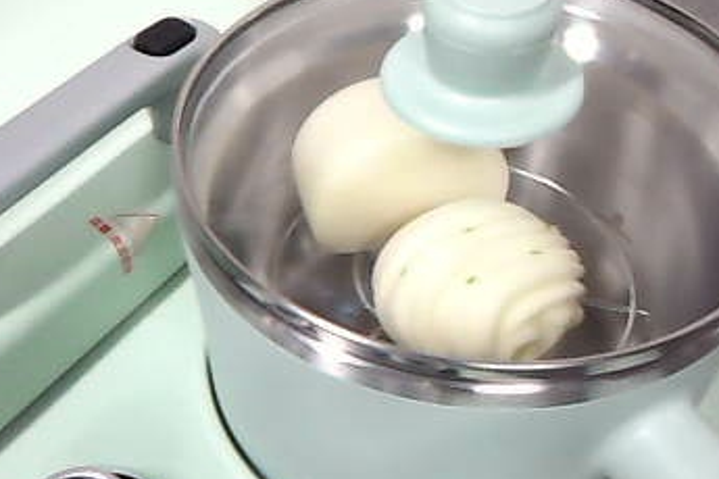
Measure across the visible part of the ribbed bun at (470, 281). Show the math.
Real span ≈ 5.6 cm
Endpoints: (372, 281), (582, 281)
Span in the image = 582 − 372 = 210 px
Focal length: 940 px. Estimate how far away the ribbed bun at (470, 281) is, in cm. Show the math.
Distance = focal length × real span ÷ span in the image = 940 × 5.6 ÷ 210 = 25.1 cm
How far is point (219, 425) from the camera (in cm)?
29.4
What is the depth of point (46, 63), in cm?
35.9
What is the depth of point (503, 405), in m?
0.201
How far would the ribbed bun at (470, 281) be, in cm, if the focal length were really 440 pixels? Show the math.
Distance = focal length × real span ÷ span in the image = 440 × 5.6 ÷ 210 = 11.7 cm
